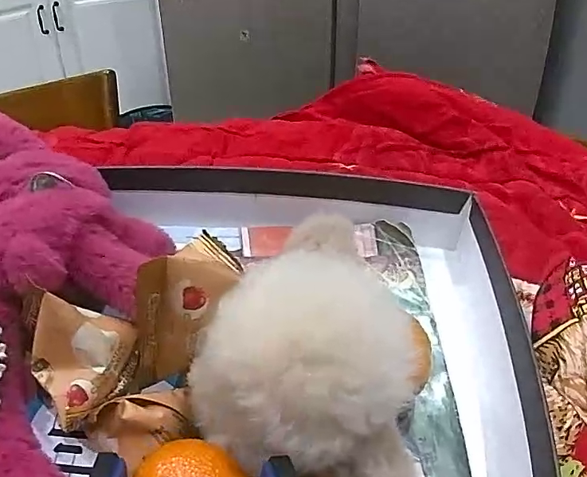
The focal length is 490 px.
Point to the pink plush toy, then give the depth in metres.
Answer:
(10, 233), 0.168 metres

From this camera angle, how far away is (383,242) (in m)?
0.256

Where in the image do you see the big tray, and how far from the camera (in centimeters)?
(477,318), 21.6 centimeters

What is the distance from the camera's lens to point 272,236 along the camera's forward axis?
259 mm

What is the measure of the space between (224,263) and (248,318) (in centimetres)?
4.5

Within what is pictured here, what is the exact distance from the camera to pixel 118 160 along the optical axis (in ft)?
1.077

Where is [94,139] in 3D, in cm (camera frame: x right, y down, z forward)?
(-14.7, -8.0, 34.8)

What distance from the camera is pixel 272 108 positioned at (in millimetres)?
1173

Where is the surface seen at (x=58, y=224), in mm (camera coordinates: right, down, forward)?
(-91, -8, 177)

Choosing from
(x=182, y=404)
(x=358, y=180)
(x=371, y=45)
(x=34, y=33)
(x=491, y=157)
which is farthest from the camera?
(x=34, y=33)

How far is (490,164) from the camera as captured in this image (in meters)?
0.339

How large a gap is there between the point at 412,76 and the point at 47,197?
0.999 ft

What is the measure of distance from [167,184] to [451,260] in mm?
154

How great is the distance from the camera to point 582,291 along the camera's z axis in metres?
0.233

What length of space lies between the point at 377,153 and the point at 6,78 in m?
1.654

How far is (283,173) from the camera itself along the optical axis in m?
0.256

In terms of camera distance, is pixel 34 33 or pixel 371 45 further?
pixel 34 33

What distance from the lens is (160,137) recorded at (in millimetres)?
358

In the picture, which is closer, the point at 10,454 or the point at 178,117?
the point at 10,454
